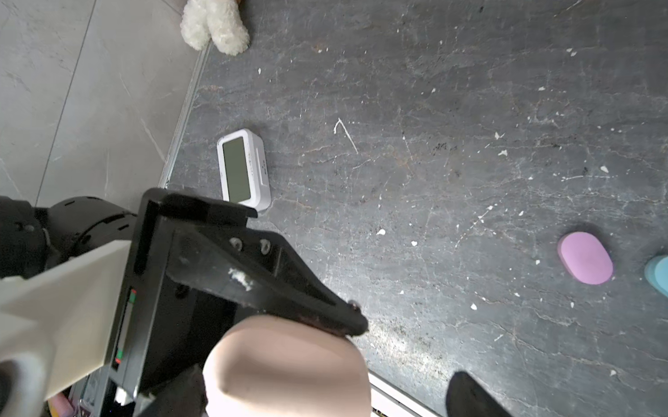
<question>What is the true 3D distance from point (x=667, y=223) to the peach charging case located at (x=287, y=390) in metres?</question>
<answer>0.478 m</answer>
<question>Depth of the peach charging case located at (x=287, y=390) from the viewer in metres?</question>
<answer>0.098 m</answer>
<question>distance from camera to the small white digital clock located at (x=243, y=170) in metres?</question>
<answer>0.527 m</answer>
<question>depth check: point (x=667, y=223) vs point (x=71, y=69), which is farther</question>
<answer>point (x=71, y=69)</answer>
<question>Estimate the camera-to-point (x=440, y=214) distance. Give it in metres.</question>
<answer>0.446 m</answer>
